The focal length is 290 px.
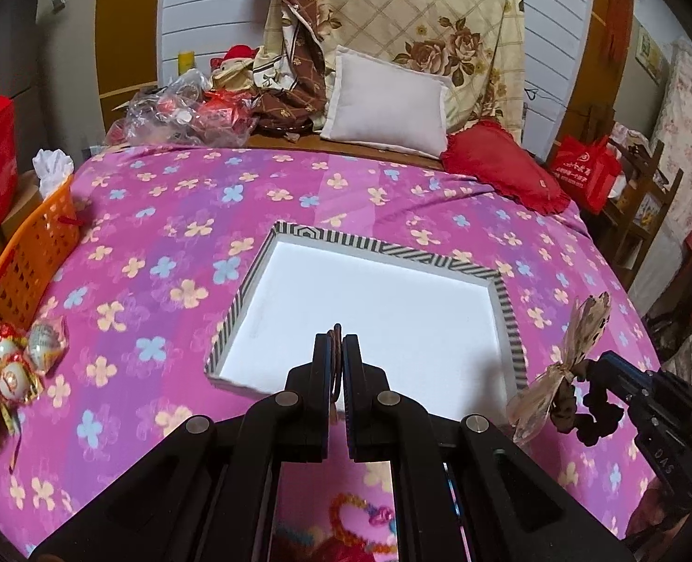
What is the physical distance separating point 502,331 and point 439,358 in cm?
10.4

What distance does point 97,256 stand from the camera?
320 millimetres

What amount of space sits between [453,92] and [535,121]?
0.489 metres

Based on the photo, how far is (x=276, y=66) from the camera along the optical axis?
2.304 ft

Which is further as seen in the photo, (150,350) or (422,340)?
(422,340)

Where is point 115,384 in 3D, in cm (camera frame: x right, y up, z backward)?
(-24.3, -11.2, -21.7)

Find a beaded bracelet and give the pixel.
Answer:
(361, 519)

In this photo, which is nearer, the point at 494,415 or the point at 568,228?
the point at 494,415

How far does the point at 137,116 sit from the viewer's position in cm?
49.9

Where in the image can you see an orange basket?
(35, 250)

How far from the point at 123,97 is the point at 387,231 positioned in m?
1.236

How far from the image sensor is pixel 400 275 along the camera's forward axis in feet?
1.268

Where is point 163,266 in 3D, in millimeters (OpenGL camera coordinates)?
(-248, 20, -335)

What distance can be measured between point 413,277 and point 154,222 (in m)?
0.416

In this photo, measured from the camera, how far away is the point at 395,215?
18.59 inches

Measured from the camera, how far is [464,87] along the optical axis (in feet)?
2.628

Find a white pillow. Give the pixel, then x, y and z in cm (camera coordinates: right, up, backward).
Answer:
[383,102], at (12.4, 55.6, -76.4)

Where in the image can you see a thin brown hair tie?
(336,357)

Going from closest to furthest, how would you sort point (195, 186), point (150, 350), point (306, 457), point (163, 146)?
1. point (306, 457)
2. point (150, 350)
3. point (195, 186)
4. point (163, 146)

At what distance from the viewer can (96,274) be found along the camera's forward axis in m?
0.299

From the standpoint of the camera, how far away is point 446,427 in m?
0.070

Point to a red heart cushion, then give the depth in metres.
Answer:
(504, 167), 0.681 metres
